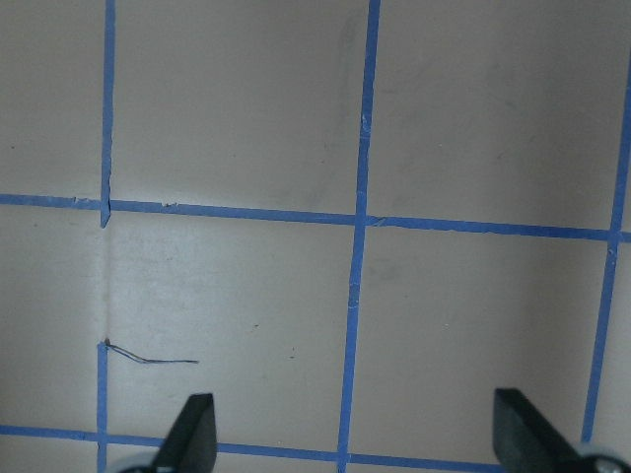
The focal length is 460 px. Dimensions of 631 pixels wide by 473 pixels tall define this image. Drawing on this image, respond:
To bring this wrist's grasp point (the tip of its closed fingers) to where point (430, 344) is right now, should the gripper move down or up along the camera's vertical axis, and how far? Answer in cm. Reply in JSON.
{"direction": "down", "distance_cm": 4.8}

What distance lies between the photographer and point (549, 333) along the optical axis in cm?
44.2

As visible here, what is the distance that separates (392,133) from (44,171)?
0.336 meters

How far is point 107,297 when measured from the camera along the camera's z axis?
45.5 cm

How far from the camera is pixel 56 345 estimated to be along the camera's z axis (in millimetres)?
462

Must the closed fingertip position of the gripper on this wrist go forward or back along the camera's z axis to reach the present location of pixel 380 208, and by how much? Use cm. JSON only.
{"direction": "forward", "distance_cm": 27.5}

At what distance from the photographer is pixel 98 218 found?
446mm

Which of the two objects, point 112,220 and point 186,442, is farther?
point 112,220

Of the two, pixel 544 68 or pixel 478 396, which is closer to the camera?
pixel 544 68

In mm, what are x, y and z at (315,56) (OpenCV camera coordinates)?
(-2, -165, 421)

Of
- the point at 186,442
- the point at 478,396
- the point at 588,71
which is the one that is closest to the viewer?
the point at 186,442

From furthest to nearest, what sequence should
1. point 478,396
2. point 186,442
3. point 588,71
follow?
point 478,396 > point 588,71 > point 186,442

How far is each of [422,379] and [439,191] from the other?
0.185 metres

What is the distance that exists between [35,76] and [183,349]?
0.298 m

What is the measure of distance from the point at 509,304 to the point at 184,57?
38.5 centimetres

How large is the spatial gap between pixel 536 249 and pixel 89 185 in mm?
433

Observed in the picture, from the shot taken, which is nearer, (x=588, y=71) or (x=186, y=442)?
(x=186, y=442)

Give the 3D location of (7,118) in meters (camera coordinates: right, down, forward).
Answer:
(-0.299, -0.114, 0.439)

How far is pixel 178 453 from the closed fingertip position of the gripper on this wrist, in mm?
67

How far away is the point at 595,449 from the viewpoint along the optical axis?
0.453m

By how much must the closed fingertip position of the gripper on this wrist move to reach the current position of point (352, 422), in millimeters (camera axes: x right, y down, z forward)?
(23, 129, 299)

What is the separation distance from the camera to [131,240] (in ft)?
1.468

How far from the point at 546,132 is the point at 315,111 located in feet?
0.700

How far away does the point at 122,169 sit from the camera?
44.0cm

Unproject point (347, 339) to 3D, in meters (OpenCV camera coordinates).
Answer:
(0.029, 0.101, 0.450)

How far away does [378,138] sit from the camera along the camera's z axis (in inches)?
16.84

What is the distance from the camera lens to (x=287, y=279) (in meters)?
0.446
